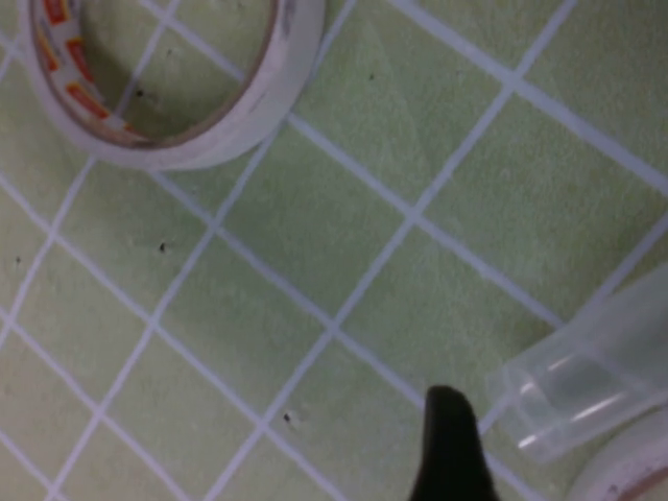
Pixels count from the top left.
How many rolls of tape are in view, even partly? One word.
Two
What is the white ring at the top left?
It is a roll of tape.
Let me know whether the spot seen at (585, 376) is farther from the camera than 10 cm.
yes
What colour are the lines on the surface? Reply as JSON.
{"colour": "white"}
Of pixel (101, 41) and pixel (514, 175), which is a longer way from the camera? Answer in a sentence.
In terms of distance to the camera, between pixel (101, 41) and pixel (514, 175) the larger belongs to pixel (101, 41).
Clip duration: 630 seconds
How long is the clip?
The clip is 630 seconds long.
